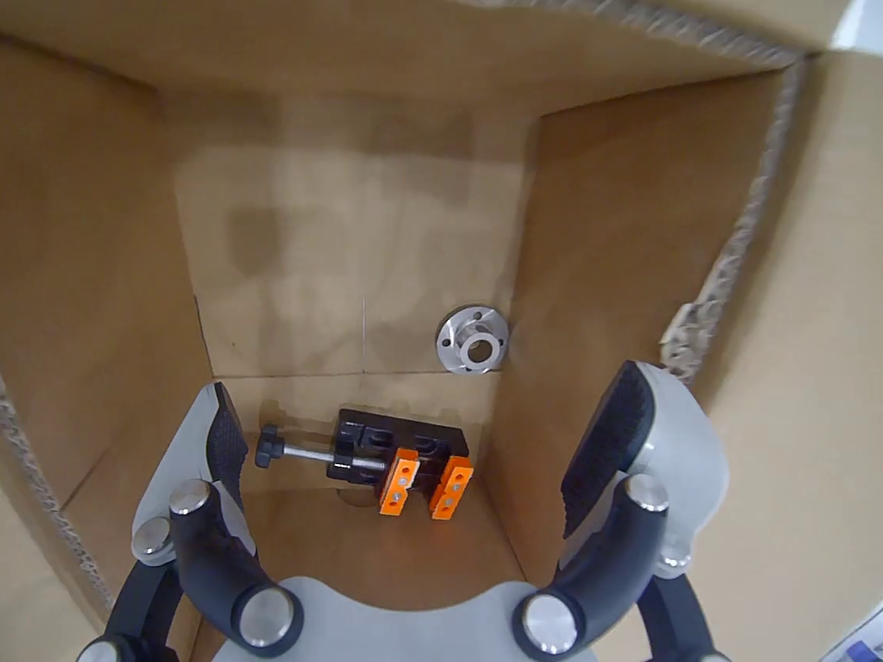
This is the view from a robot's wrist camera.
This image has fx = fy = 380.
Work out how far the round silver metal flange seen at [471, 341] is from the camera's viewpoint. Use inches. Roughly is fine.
10
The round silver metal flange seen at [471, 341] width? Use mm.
50
